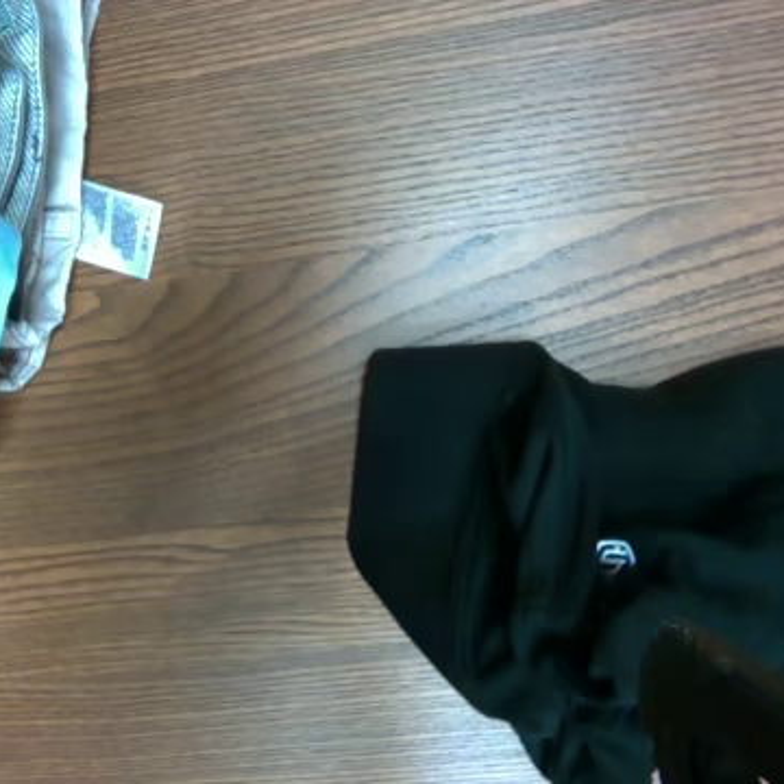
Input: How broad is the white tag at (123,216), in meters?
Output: ~0.034 m
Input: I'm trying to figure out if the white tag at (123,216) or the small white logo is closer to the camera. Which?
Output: the small white logo
